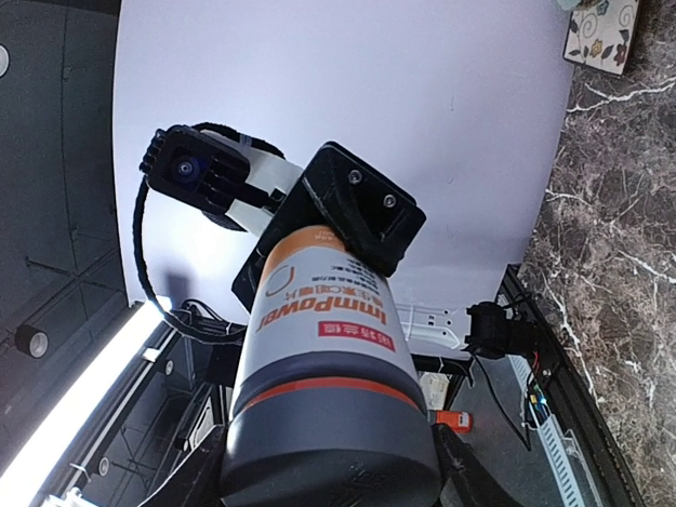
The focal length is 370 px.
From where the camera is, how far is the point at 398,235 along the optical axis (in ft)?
0.57

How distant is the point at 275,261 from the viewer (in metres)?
0.14

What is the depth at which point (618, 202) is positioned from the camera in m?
0.42

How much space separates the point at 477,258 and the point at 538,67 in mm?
421

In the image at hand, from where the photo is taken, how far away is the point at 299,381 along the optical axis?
0.08m

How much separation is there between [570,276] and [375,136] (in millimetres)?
433

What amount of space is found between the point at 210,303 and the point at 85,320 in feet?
9.41

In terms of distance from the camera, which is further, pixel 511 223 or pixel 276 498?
pixel 511 223

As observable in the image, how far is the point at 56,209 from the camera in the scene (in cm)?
231.3

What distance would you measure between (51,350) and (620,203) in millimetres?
3473

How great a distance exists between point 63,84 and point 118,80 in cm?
230.6

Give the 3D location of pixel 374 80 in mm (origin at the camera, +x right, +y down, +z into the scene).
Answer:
(70, -322, 640)

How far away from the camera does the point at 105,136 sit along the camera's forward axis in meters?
2.77

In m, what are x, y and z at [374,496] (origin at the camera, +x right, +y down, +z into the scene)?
(0.008, 0.053, 0.069)

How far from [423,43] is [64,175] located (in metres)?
2.89

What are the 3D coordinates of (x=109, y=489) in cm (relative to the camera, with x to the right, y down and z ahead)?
(-275.3, 287.1, 327.3)

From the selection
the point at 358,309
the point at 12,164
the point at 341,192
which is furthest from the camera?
the point at 12,164

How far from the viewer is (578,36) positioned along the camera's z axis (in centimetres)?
49.1

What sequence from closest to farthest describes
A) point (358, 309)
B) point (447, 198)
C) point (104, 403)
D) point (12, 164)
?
1. point (358, 309)
2. point (104, 403)
3. point (447, 198)
4. point (12, 164)

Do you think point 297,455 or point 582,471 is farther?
point 582,471

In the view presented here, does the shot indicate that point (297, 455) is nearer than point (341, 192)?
Yes

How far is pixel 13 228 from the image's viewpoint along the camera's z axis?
185.9cm

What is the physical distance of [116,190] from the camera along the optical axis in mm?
751
